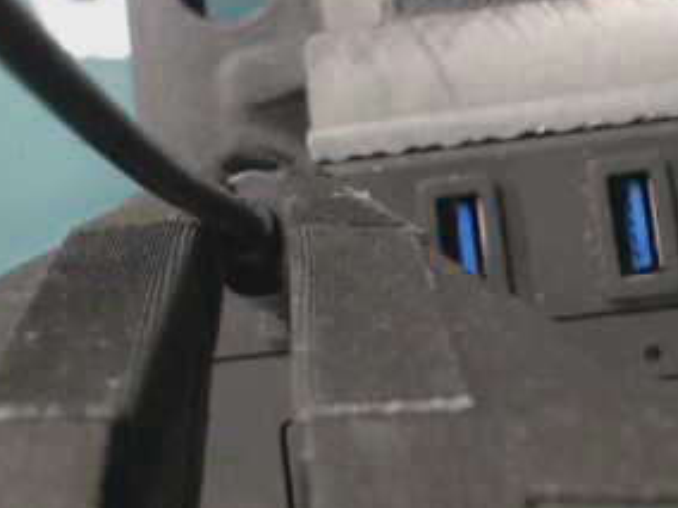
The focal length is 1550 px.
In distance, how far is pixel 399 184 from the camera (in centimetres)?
19.1

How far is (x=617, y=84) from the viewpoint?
0.626 feet

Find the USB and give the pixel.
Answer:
(249, 234)

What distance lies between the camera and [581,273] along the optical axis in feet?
0.616

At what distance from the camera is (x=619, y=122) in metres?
0.191

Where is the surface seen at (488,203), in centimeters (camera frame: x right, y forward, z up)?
(1.8, 18.8, 0.6)

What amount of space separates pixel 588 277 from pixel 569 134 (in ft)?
0.060

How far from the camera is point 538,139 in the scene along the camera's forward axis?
191 mm

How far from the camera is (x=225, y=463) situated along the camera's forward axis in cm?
19.3

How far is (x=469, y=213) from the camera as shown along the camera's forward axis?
190mm

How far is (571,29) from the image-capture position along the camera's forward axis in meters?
0.191

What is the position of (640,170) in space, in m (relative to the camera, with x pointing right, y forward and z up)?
(0.036, 0.187, 0.010)
